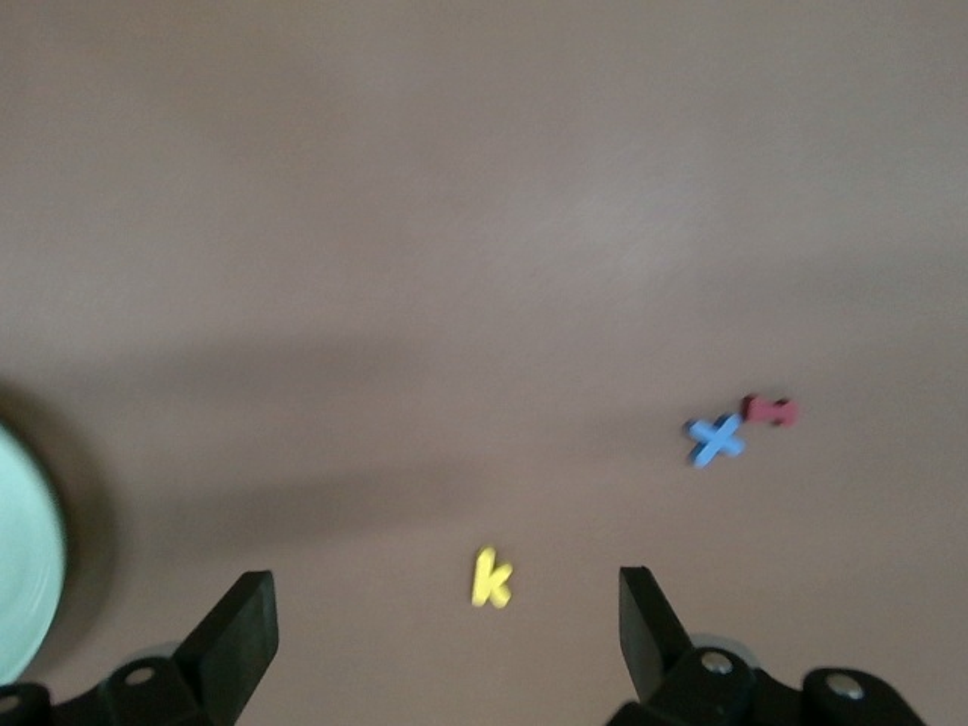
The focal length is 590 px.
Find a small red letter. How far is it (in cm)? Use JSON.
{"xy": [767, 412], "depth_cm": 37.1}
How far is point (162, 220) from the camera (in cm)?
32.1
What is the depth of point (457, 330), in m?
0.347
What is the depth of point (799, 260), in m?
0.366
